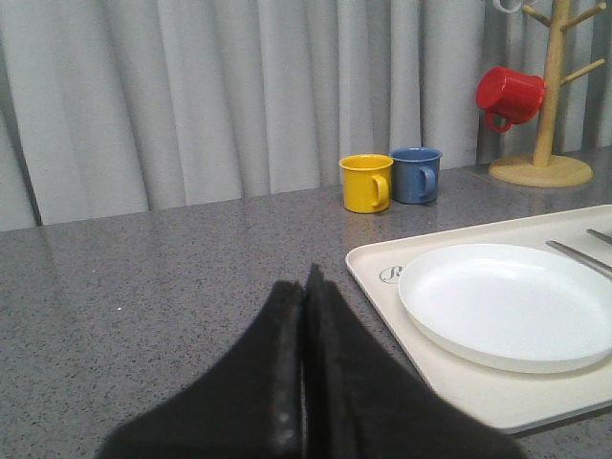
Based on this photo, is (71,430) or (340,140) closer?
(71,430)

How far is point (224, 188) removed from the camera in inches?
29.49

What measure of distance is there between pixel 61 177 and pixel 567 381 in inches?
26.20

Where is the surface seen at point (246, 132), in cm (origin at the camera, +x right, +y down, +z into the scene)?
(-9.6, -12.0, 74.0)

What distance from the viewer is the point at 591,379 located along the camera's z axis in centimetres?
33.8

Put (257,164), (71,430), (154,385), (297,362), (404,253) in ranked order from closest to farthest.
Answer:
(297,362), (71,430), (154,385), (404,253), (257,164)

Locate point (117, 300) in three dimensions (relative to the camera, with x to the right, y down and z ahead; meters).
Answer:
(-0.198, 0.096, 0.492)

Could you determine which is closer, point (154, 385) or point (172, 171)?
point (154, 385)

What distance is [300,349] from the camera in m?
0.095

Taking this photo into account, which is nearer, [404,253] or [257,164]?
[404,253]

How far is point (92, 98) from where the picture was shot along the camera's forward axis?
65.8cm

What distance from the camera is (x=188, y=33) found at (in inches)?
25.92

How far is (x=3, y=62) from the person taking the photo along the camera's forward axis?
0.635 meters

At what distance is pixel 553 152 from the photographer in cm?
87.1

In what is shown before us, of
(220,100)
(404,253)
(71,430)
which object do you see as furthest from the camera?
(220,100)

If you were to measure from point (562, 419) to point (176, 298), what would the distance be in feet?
1.156

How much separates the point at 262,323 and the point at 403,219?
56.0cm

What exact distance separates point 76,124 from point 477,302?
572 millimetres

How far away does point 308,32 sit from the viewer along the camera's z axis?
706mm

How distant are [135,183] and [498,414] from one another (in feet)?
1.915

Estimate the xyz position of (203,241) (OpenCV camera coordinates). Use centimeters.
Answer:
(-13.6, 4.4, 61.7)

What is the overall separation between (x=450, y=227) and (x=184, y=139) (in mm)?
404

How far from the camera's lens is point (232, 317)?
17.57 inches
